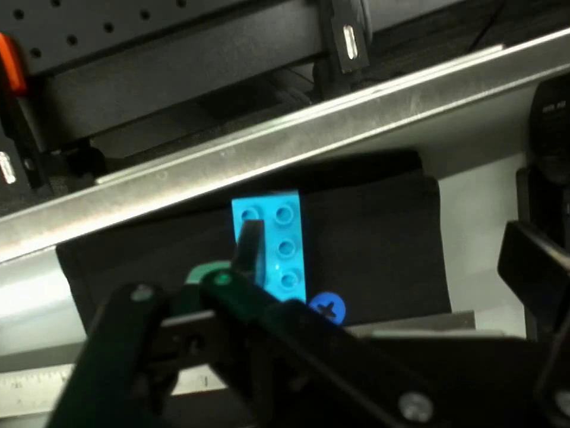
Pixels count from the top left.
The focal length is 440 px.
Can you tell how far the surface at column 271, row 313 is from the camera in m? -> 0.093
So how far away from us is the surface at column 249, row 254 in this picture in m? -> 0.130
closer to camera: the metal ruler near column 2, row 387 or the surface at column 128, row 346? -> surface at column 128, row 346
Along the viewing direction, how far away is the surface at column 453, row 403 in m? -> 0.075
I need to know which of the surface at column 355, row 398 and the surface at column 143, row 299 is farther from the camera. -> surface at column 143, row 299
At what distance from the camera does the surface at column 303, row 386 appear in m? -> 0.084
